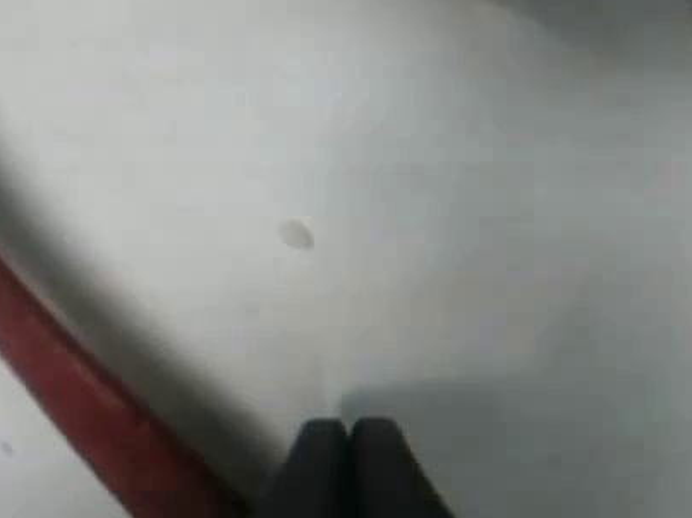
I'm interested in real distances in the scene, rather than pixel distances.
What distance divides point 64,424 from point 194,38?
53 millimetres

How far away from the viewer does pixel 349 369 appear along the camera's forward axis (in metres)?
0.13

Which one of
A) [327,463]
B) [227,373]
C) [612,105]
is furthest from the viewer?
[612,105]

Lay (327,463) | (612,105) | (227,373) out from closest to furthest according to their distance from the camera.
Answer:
1. (327,463)
2. (227,373)
3. (612,105)

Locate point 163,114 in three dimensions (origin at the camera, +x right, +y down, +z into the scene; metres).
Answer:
(-0.025, -0.020, 0.115)

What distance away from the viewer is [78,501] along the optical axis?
0.12m

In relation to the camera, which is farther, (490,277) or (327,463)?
(490,277)

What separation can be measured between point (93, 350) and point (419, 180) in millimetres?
55

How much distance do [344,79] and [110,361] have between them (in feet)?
0.17

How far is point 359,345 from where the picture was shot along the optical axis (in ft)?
0.44

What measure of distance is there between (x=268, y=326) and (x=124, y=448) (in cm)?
2.9

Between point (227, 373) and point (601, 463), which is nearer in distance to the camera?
point (227, 373)

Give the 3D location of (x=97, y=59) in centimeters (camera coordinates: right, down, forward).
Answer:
(-3.2, -2.6, 11.0)

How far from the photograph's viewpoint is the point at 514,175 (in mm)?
141

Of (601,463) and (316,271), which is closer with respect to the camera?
(316,271)

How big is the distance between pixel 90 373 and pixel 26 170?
1.07 inches

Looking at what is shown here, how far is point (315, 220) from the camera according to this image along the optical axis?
127 mm

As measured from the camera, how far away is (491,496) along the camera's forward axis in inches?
5.93

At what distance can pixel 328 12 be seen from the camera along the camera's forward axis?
0.401 ft

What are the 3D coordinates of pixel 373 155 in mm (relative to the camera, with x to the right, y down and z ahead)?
(4, -16, 129)

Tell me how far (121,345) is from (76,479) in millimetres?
20

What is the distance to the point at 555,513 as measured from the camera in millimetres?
158

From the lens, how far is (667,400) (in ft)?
0.54
